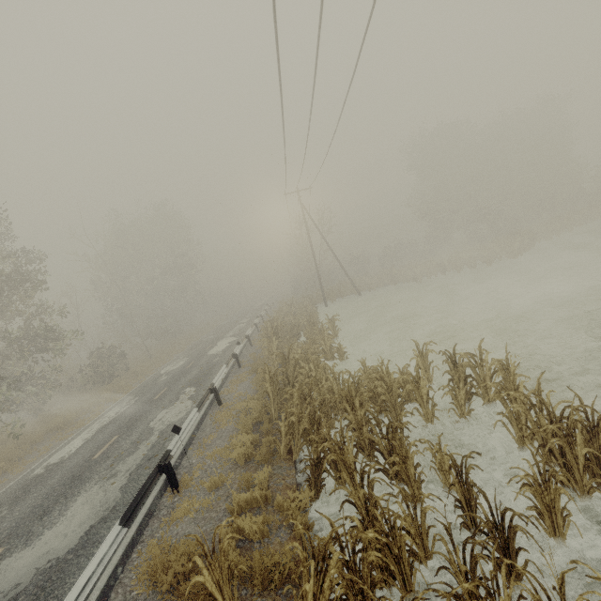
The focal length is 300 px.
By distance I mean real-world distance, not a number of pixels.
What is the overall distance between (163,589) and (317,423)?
4435 mm

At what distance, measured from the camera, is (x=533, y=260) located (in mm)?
23000

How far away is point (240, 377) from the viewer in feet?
51.3

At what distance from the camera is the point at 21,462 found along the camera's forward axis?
1370 centimetres

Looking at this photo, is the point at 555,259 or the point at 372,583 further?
the point at 555,259

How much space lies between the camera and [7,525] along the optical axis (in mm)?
8367

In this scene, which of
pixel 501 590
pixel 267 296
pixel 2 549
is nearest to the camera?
pixel 501 590

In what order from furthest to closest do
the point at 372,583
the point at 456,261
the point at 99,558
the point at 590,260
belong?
the point at 456,261 > the point at 590,260 > the point at 99,558 > the point at 372,583

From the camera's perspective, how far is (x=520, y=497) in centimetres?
540

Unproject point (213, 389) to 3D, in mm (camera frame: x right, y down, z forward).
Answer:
(-3683, 3763, 12742)

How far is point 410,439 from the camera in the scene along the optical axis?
7.82 m

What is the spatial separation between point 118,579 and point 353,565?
4961 millimetres

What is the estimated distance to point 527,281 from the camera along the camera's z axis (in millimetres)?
18516

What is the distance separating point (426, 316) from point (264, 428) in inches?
513

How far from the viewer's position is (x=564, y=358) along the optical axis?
366 inches

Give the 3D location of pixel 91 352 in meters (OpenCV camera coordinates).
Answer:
(-18.06, 4.50, 25.97)

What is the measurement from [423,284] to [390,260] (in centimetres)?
1767

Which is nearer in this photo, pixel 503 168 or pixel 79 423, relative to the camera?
pixel 79 423

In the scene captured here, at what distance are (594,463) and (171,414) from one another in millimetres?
13388

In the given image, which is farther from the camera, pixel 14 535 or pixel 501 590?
pixel 14 535

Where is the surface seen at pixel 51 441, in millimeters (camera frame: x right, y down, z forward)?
(-12750, 7227, 15367)

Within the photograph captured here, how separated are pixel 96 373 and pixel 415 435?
81.0 feet
